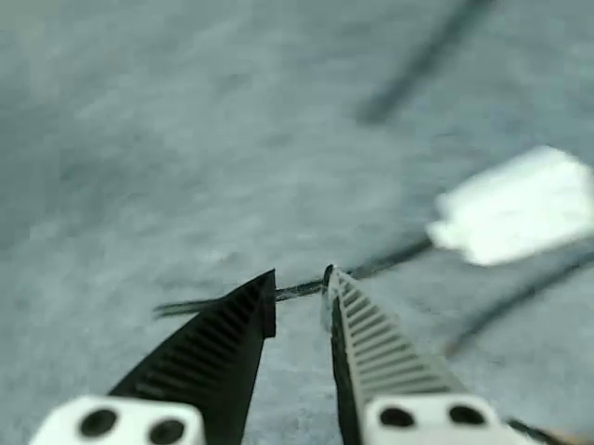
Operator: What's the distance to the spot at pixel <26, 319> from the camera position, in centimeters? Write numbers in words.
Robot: Twenty centimetres.
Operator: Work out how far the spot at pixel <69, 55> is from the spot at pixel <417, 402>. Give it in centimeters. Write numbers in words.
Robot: Fifteen centimetres.
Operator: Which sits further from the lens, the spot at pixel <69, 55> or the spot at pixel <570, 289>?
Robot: The spot at pixel <570, 289>.
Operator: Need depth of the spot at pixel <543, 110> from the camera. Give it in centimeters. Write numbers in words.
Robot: Sixteen centimetres.
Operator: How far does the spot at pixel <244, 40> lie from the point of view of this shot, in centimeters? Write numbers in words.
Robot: Fourteen centimetres.
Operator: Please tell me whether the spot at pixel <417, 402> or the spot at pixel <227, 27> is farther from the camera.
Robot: The spot at pixel <227, 27>.
